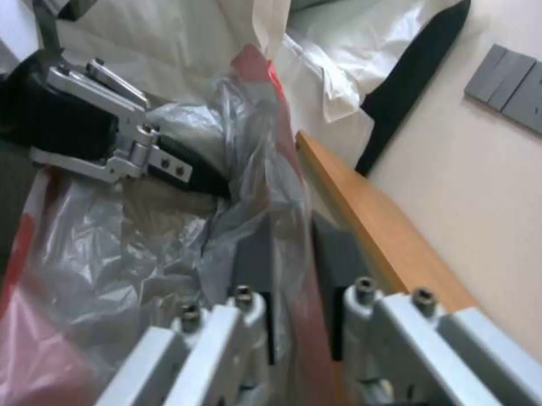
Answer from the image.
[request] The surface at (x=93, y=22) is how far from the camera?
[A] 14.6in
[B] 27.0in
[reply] [A]
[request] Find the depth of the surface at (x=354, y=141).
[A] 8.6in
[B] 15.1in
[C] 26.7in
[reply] [C]
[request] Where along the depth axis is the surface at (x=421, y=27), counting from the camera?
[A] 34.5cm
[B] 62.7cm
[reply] [B]
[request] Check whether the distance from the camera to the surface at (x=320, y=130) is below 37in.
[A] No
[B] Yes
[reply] [B]
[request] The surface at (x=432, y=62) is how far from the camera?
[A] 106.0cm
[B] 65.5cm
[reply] [B]
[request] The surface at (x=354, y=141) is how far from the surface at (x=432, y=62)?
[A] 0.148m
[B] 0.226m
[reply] [B]
